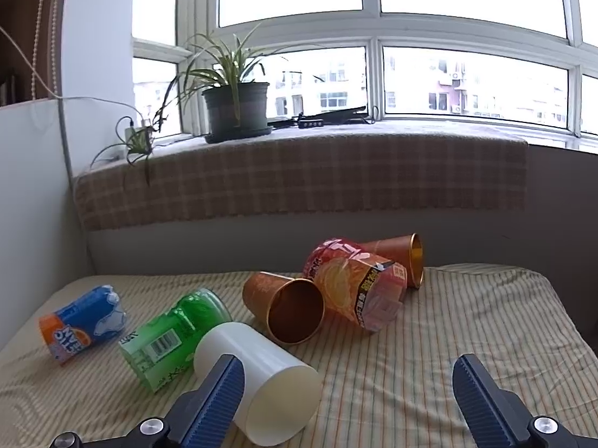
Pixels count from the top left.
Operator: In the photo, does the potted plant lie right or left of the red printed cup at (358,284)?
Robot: Left
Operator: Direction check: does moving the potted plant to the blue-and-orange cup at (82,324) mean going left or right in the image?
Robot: Left
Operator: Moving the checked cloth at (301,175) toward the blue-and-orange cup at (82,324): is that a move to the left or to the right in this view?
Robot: Left
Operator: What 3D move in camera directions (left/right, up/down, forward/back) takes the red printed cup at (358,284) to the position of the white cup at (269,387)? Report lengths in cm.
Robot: 6.3 centimetres left, 6.5 centimetres down, 11.9 centimetres back
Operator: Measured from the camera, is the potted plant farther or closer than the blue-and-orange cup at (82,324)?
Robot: Farther
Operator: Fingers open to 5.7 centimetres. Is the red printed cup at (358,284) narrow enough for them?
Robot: No
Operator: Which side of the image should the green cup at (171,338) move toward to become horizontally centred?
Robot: Right
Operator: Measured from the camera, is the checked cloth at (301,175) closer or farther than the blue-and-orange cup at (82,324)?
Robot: Farther
